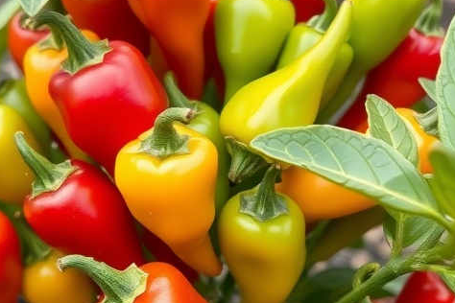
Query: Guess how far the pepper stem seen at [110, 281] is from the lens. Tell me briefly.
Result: Measured from the camera, the pepper stem seen at [110, 281] is 26.9 cm away.
